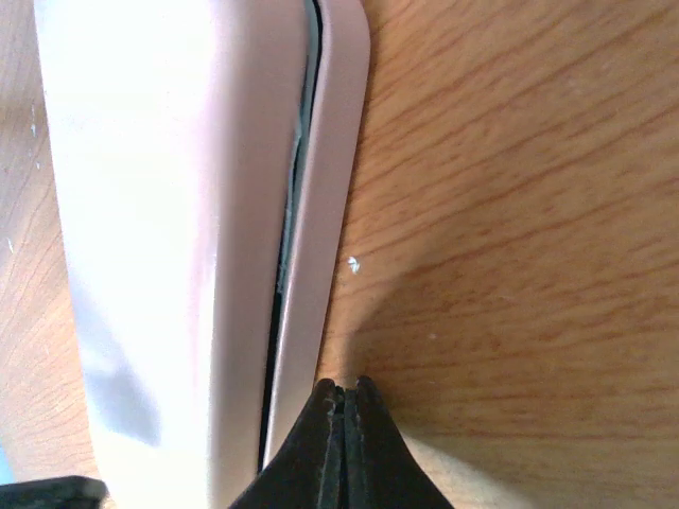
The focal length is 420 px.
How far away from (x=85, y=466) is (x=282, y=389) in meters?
0.278

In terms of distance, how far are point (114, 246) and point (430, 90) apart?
7.4cm

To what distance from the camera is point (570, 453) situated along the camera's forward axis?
70mm

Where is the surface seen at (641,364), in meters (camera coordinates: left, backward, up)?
(-0.044, -0.060, -0.016)

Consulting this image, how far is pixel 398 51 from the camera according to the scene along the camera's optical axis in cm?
7.2

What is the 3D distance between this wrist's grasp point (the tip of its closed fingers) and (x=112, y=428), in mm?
76

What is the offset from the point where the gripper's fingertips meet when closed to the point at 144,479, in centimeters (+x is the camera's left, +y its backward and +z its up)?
(5.6, -2.0, -3.1)

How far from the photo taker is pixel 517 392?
7.3 centimetres

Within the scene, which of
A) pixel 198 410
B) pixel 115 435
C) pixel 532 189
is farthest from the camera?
pixel 115 435

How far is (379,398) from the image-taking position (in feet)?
0.264

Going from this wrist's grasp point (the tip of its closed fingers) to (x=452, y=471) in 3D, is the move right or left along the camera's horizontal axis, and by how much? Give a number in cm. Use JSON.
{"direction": "right", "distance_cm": 2.2}

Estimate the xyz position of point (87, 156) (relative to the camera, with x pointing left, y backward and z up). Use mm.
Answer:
(56, -91, 21)

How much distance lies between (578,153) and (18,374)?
443 millimetres

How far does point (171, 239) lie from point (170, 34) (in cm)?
3.4

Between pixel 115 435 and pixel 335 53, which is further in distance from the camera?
pixel 115 435

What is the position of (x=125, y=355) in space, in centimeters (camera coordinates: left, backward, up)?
(5.3, -10.3, -2.6)

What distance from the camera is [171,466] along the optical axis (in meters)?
0.101

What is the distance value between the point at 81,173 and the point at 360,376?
79 millimetres

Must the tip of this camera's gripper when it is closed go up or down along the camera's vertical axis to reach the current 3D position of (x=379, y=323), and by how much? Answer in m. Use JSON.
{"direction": "up", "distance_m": 0.017}

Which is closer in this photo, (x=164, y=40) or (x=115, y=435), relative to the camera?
(x=164, y=40)

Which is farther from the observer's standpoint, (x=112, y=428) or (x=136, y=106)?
(x=112, y=428)

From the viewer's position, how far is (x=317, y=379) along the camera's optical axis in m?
0.107

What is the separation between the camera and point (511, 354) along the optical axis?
7.2cm

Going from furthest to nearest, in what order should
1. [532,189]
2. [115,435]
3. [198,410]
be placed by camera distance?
[115,435]
[198,410]
[532,189]

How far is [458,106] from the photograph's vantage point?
0.067 m

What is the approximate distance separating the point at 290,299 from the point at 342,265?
1.5 cm

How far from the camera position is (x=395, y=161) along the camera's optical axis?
77 mm
